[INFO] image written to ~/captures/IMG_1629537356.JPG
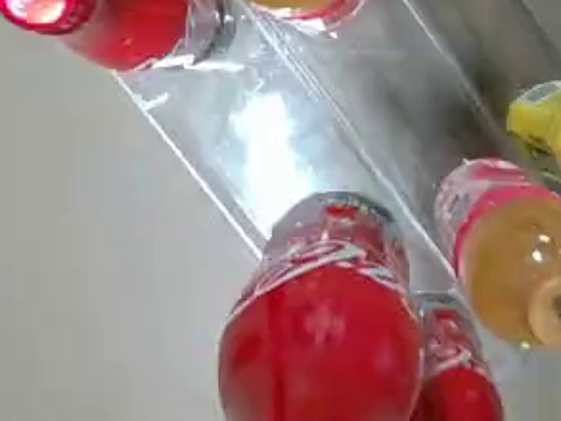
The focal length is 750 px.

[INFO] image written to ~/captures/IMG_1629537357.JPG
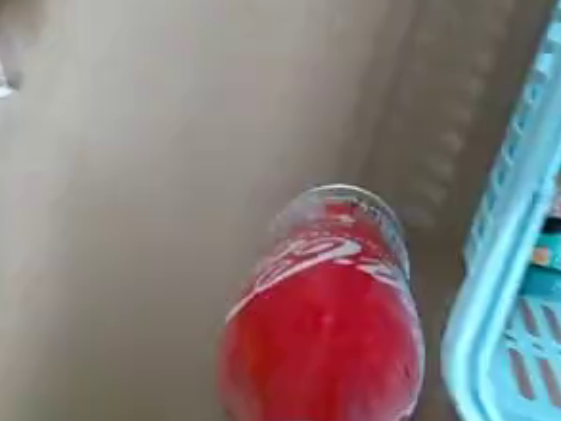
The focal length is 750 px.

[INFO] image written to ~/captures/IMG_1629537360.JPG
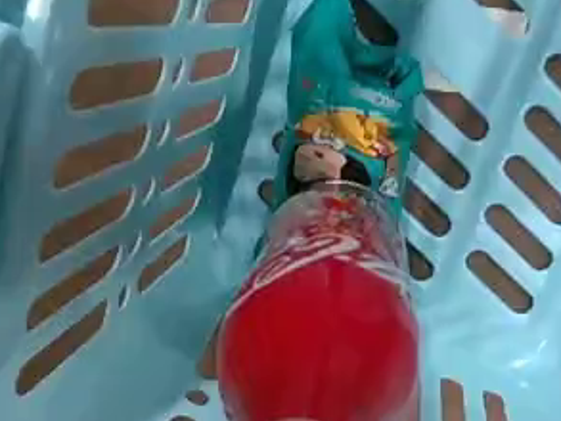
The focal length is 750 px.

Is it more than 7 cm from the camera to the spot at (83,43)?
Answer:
yes
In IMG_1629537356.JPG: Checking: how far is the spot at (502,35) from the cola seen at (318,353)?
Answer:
I'd say 42.9 cm.
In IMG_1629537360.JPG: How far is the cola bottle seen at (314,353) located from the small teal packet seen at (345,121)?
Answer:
About 13.9 cm.
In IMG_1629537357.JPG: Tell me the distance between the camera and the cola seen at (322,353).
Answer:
I'd say 15.5 cm.
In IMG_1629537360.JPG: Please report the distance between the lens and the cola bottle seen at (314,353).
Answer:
Roughly 15.6 cm from the viewpoint.
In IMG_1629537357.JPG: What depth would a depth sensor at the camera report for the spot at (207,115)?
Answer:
It's about 51.5 cm away.
